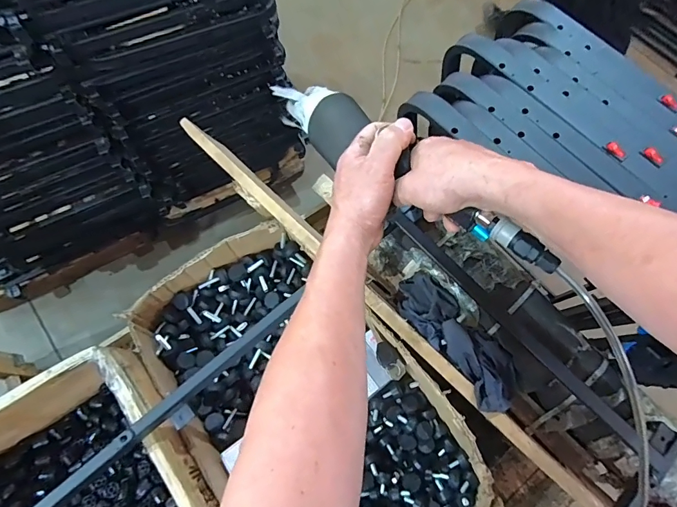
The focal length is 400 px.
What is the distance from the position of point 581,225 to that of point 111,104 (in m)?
1.09

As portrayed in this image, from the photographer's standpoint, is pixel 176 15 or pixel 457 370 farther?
pixel 176 15

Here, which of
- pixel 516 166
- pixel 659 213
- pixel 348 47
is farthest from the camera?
pixel 348 47

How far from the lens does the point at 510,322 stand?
0.53 m

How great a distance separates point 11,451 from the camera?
0.68 metres

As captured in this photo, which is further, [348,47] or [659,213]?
[348,47]

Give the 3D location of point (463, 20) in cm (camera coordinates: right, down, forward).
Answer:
(61.0, -112.9, 188.3)

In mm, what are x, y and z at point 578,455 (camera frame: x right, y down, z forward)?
(342, 288, 537)

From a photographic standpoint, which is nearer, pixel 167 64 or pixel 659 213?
pixel 659 213

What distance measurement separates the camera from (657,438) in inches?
18.40

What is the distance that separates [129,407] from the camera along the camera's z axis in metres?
0.57

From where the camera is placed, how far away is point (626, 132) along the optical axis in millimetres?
460

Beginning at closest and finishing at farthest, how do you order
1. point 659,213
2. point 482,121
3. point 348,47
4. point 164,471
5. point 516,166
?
point 659,213, point 516,166, point 482,121, point 164,471, point 348,47

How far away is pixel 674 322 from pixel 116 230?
1559mm

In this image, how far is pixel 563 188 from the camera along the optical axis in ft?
0.96

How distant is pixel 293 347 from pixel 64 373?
0.46 metres

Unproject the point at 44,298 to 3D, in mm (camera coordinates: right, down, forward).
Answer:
(-997, 156, 1488)

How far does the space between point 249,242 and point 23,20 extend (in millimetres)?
599

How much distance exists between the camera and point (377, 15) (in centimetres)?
196.5

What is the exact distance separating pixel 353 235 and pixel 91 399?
57.3 centimetres

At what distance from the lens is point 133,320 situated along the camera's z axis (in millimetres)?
665

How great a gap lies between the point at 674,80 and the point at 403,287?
2.20 meters

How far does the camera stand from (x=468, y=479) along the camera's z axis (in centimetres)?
59.1
